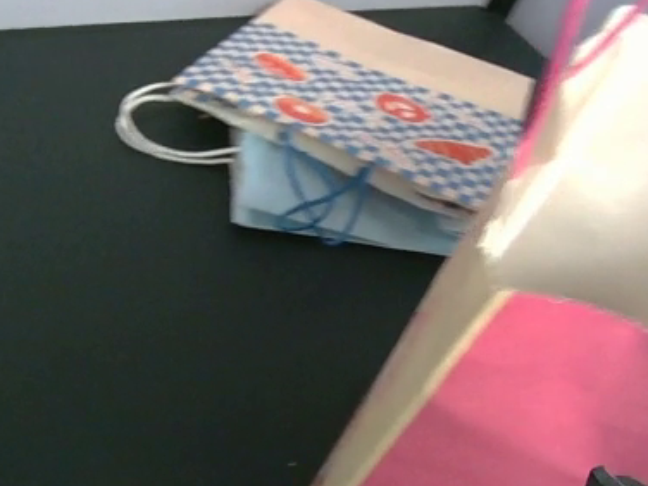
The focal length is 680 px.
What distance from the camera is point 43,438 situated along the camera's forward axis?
13.98 inches

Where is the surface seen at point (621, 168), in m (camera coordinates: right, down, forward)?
(0.139, -0.035, 0.331)

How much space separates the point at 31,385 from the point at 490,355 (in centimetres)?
30.2

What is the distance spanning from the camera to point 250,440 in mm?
397

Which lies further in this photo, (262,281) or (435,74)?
(435,74)

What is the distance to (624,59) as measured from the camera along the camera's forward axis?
0.299 meters

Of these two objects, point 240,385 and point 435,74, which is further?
point 435,74

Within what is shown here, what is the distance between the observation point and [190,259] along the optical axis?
0.473m

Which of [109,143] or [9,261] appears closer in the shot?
[9,261]

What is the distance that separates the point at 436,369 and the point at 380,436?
41 millimetres

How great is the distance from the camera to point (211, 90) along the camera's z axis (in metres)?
0.540

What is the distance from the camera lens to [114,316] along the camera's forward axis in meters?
0.422

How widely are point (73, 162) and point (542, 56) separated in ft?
2.038

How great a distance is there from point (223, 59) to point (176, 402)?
0.323 metres

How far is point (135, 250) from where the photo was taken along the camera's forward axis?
0.462 meters

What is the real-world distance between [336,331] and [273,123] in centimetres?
17.6

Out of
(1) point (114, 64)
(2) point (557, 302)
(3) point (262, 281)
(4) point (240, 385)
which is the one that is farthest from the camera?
(1) point (114, 64)

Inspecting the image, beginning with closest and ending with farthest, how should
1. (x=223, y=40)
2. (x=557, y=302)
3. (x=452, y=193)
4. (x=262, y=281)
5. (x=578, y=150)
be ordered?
1. (x=557, y=302)
2. (x=578, y=150)
3. (x=262, y=281)
4. (x=452, y=193)
5. (x=223, y=40)

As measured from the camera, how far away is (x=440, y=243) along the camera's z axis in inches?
21.79

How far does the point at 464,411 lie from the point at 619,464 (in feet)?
0.128

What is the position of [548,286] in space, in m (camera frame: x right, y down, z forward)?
(0.122, 0.024, 0.378)

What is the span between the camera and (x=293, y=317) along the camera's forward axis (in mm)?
468

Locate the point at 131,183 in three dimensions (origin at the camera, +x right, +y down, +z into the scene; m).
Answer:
(-0.145, -0.045, 0.502)
